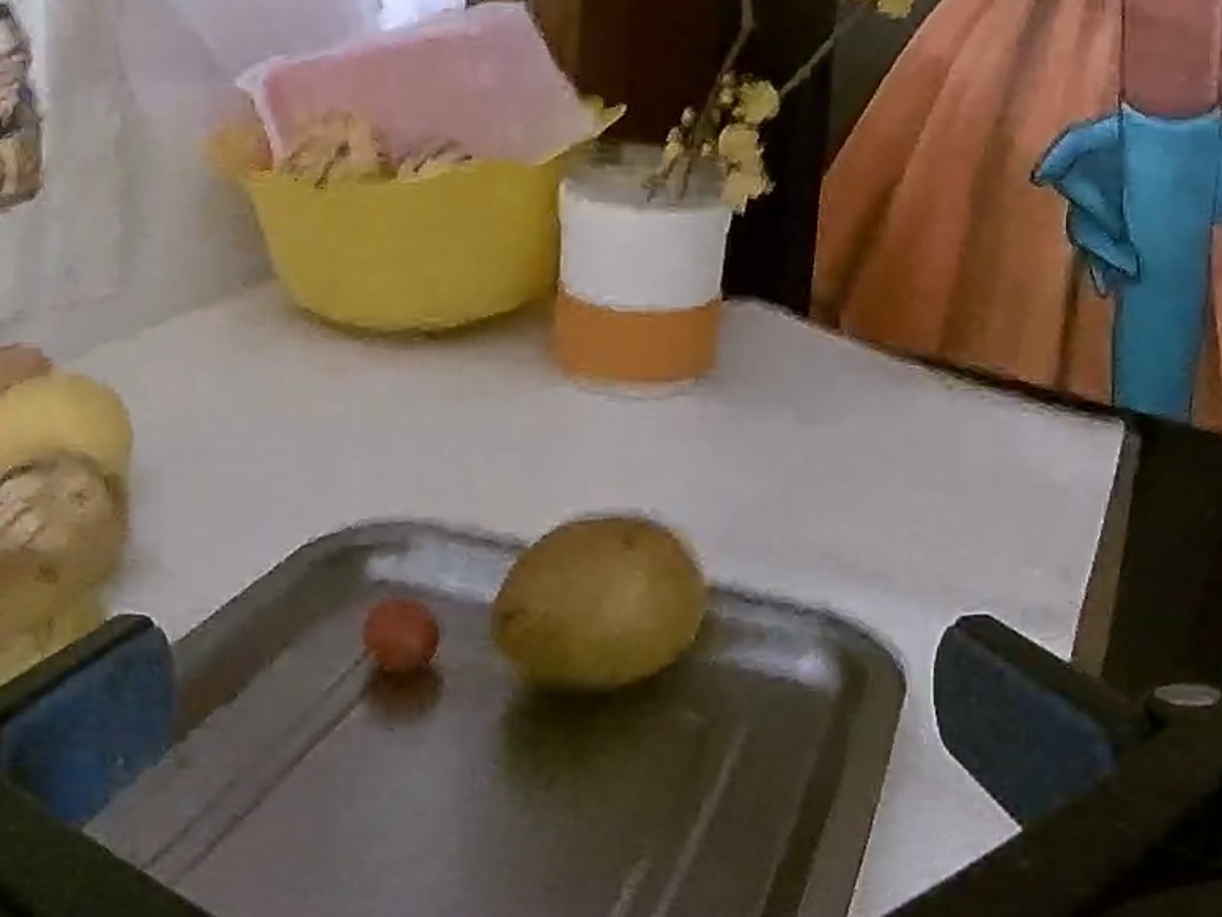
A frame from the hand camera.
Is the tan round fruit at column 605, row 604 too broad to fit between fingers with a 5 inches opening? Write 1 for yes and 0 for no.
0
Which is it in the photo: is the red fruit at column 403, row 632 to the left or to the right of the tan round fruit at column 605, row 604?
left
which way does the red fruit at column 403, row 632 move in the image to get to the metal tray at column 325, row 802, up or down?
down
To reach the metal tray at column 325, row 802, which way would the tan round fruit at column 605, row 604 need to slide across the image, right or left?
left
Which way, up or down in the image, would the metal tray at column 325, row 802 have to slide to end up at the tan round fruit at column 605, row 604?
up
